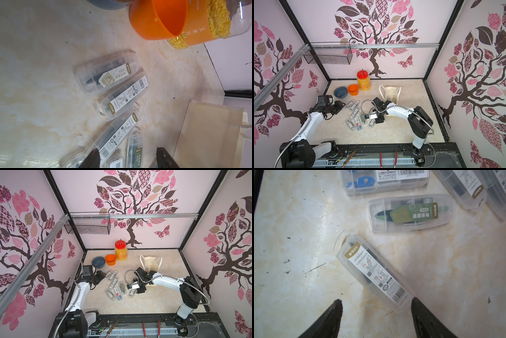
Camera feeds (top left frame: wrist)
### The canvas bag near x=206, y=143 - right of the hand or not?
Yes.

### In this picture, how far from the camera is the canvas bag near x=206, y=143 in cm? Leave out the unit.
34.4

